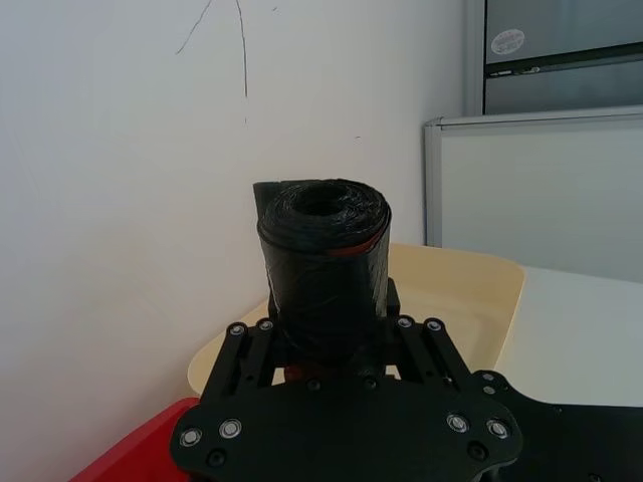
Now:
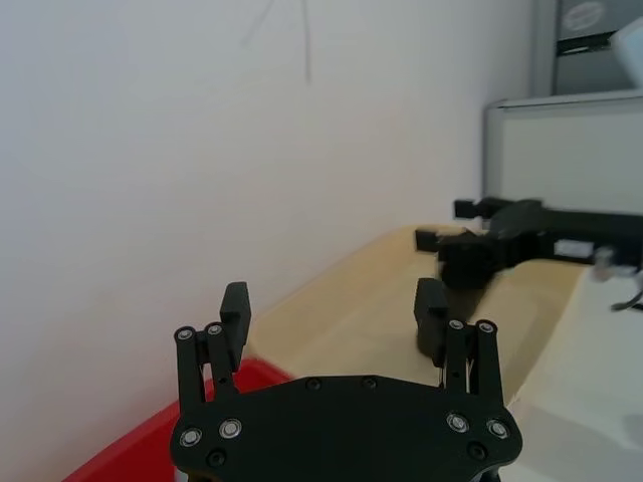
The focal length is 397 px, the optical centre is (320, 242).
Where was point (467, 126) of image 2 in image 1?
[407, 142]
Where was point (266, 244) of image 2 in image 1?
[202, 271]
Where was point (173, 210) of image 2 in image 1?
[89, 239]
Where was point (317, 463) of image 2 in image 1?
on the gripper
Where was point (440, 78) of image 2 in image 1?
[380, 96]
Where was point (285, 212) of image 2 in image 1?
[223, 235]
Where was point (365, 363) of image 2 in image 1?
hidden
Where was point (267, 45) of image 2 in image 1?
[198, 57]
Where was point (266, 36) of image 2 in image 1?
[197, 47]
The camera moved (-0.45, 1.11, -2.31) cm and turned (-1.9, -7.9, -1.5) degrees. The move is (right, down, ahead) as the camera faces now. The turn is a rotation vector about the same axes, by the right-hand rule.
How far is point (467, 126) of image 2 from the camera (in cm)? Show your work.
Match in image 1: (407, 142)
Lens distortion: small
With the camera's turn undone = (407, 142) rotated by (1.9, 7.9, 1.5) degrees = (471, 127)
Disparity in x = 471 - 467 = 4 px, too small to triangulate
Depth ≈ 77.4 cm
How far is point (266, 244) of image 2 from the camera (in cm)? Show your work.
Match in image 1: (202, 271)
Lens distortion: small
With the camera's turn undone = (202, 271) rotated by (1.9, 7.9, 1.5) degrees = (259, 255)
Disparity in y = 255 - 244 = 11 px
Pixels from centre = 255 - 242 = 13 px
Depth = (focal length · move down - pixels from centre · move ahead) / disparity = (397 · 1.11 - 13 · (-2.31)) / 11 = (440.67 - (-30.03)) / 11 = 470.7 / 11 = 42.8 cm
